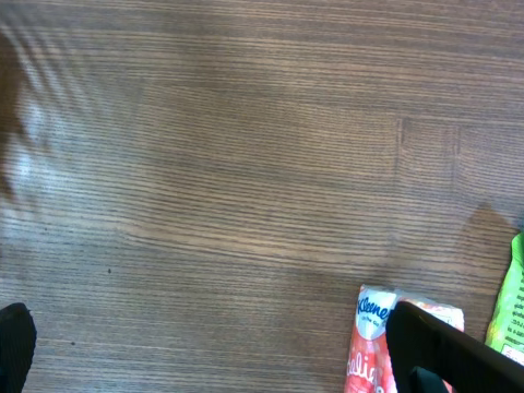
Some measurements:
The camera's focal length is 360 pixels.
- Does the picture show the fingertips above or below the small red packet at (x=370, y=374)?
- Above.
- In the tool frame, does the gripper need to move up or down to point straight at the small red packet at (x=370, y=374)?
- Down.
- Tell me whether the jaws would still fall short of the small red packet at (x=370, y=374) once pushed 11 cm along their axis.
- No.
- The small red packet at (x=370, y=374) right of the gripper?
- Yes.
